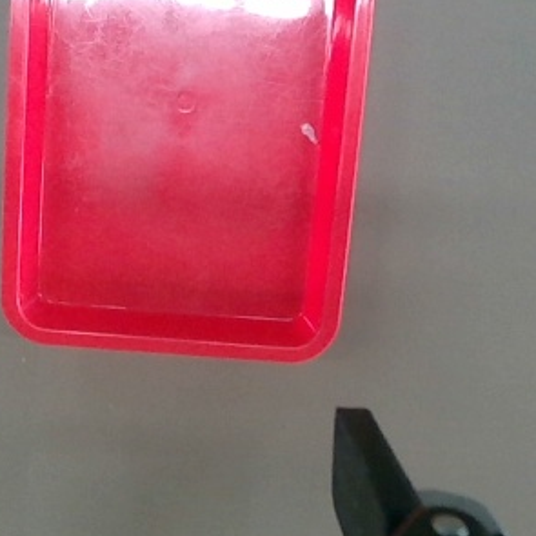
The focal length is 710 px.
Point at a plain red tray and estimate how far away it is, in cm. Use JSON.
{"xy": [189, 49], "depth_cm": 54.8}
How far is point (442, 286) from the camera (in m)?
0.572
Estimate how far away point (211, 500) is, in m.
0.603
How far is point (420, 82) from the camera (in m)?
0.549
